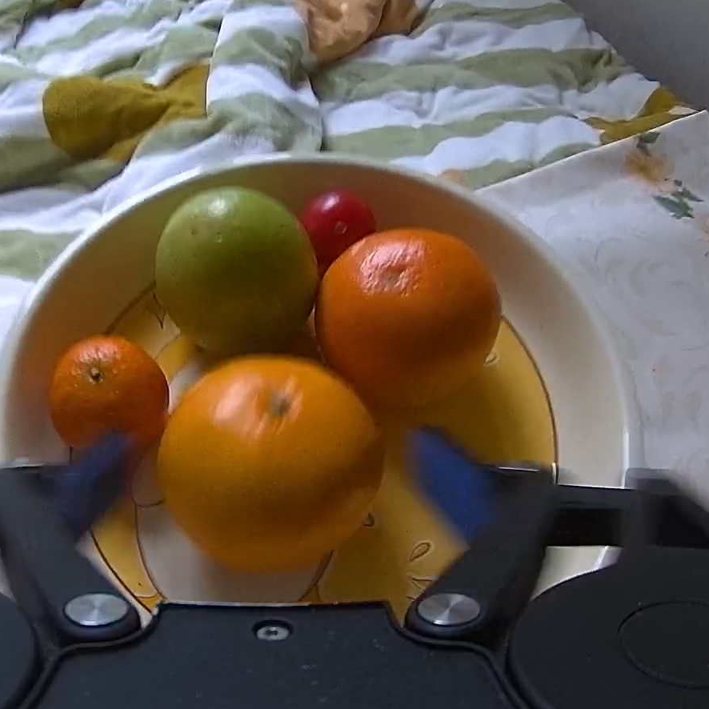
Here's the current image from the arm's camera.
<question>Can you tell whether the big orange located at (270, 460) is broader than 2 cm?
[A] No
[B] Yes</question>
<answer>B</answer>
<question>Please determine how far apart the red cherry tomato located at (336, 222) and the big orange located at (270, 460) are.
[A] 5.8 cm
[B] 3.6 cm
[C] 15.6 cm
[D] 9.5 cm</question>
<answer>D</answer>
<question>In this image, which is closer: the red cherry tomato or the big orange located at (270, 460)?
[A] the big orange
[B] the red cherry tomato</question>
<answer>A</answer>
